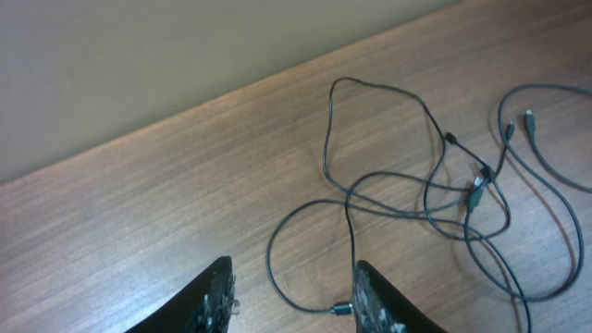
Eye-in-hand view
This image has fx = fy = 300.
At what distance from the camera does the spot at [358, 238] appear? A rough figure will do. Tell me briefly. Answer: Around 0.37 metres.
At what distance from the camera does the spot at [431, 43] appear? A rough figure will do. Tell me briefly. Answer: Around 0.49 metres.
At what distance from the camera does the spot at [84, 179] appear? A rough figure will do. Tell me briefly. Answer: Around 0.42 metres.
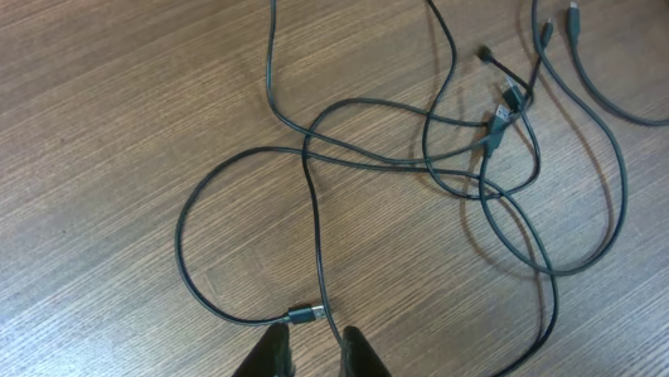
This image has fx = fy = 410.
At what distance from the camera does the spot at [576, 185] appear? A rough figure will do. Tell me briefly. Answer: Around 0.35 metres.
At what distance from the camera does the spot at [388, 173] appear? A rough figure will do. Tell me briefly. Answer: Around 0.33 metres.
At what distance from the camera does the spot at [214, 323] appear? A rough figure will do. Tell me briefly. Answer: Around 0.28 metres.
